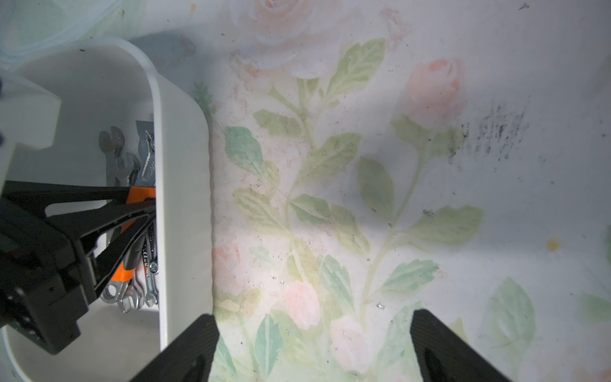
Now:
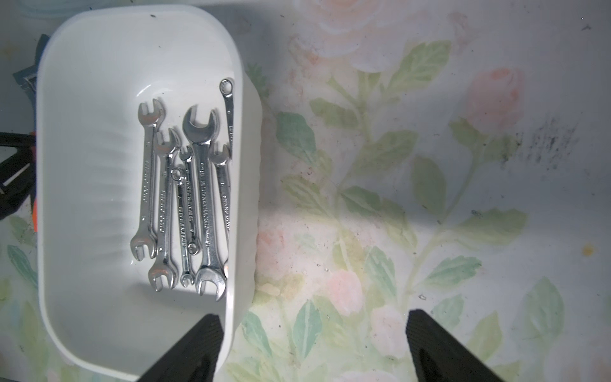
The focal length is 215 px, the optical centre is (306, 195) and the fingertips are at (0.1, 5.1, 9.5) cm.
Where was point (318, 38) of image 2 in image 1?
[256, 52]
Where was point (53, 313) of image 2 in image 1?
[19, 349]
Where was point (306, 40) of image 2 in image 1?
[246, 54]
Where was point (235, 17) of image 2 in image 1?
[181, 41]
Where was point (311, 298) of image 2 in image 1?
[269, 312]
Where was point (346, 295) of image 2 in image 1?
[303, 308]
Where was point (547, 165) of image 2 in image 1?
[498, 155]
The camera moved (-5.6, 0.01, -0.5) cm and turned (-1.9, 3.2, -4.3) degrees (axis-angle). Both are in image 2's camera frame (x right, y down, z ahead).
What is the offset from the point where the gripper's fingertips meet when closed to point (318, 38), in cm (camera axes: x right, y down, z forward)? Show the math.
In image 1: (256, 52)
Lens distortion: small
Without the rotation = (256, 52) rotated by (1.9, -3.2, 4.3) degrees = (253, 35)
Shift in x = 253 - 318 = -65 px
Pixels from centre = 253 - 306 = -53 px
Depth = (focal length · move right - pixels from centre · move ahead) / shift = (215 · (-5.6) - (-53) · (-0.5)) / (-65) = (-1204 - 26.5) / (-65) = -1230.5 / (-65) = 18.9 cm
Right of the camera ≈ 1.0 cm
Down from the camera ≈ -12.9 cm
From the fingertips = (right, down, depth) - fingertips = (1.0, -12.9, 18.9) - (0.1, 5.1, 9.5) = (0.9, -18.0, 9.4) cm
Between the fingers? no
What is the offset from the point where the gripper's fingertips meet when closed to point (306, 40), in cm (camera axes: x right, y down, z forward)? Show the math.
In image 1: (246, 54)
Lens distortion: small
Without the rotation = (246, 54) rotated by (1.9, -3.2, 4.3) degrees = (243, 36)
Shift in x = 243 - 306 = -63 px
Pixels from centre = 243 - 306 = -63 px
Depth = (focal length · move right - pixels from centre · move ahead) / shift = (215 · (-5.6) - (-63) · (-0.5)) / (-63) = (-1204 - 31.5) / (-63) = -1235.5 / (-63) = 19.6 cm
Right of the camera ≈ 0.0 cm
Down from the camera ≈ -13.3 cm
From the fingertips = (right, down, depth) - fingertips = (0.0, -13.3, 19.6) - (0.1, 5.1, 9.5) = (-0.1, -18.4, 10.1) cm
Between the fingers? no
